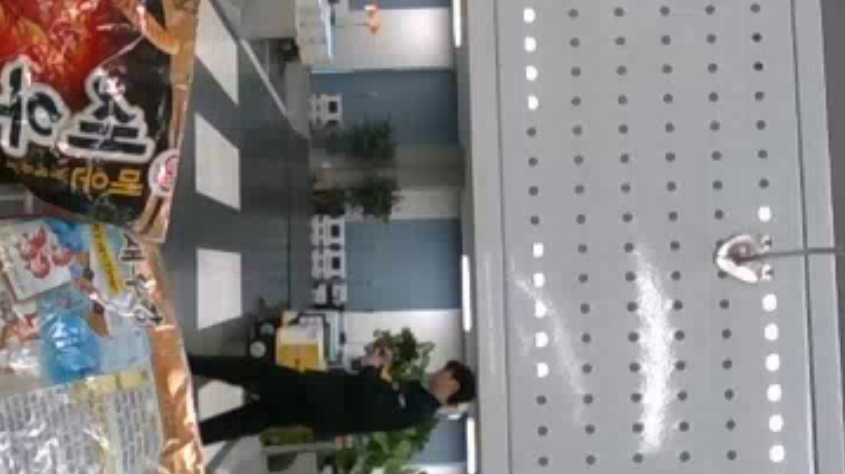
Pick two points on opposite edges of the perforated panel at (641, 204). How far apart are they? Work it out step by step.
Physical size ≈ 19.0 cm
Opposite edges: (476, 211), (832, 198)
Apparent size = √((832 − 476)² + (211 − 198)²) = 356 px
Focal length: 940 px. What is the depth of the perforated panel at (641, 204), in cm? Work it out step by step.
Distance from the camera = focal length × physical size / apparent size = 940 × 19.0 / 356 = 50.2 cm
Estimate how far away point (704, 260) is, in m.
0.49
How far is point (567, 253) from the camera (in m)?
0.49
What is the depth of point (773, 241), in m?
0.49
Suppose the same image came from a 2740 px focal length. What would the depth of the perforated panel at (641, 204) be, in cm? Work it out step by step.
Distance from the camera = focal length × physical size / apparent size = 2740 × 19.0 / 356 = 146.2 cm
